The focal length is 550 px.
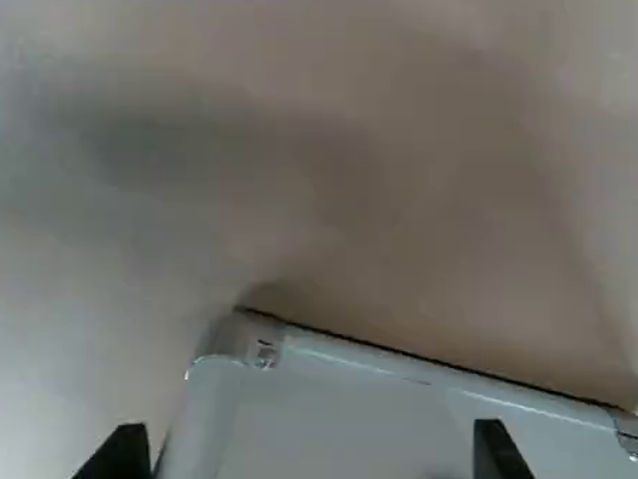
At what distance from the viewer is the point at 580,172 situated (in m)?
0.14

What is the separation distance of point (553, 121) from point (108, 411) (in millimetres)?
195

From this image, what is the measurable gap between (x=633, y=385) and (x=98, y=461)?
6.60 inches

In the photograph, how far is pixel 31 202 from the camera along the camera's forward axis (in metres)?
0.16

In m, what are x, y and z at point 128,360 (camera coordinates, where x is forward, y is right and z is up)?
(0.202, -0.068, -0.044)

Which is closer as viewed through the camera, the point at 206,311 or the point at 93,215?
the point at 93,215

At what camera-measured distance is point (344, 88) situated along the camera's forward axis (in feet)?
0.42

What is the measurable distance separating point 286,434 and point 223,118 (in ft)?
0.27

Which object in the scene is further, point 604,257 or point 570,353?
point 570,353

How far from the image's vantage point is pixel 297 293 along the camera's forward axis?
17.2 centimetres

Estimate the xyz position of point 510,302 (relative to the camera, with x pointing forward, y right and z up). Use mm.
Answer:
(165, 58, -19)

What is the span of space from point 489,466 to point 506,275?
5.7 cm

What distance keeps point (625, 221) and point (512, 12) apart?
0.218 ft

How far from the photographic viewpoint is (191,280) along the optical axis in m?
0.17

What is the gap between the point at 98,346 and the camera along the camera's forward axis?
19.8cm

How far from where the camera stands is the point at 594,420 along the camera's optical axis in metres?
0.17

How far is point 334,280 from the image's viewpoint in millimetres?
167

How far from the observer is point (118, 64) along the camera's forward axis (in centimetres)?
13.1

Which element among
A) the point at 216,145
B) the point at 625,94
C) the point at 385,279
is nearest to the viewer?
the point at 625,94

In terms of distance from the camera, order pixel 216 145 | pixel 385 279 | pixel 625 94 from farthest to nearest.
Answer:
pixel 385 279, pixel 216 145, pixel 625 94

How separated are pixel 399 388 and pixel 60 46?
0.414 ft

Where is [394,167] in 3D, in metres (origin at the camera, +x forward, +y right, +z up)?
(0.140, 0.019, 0.019)
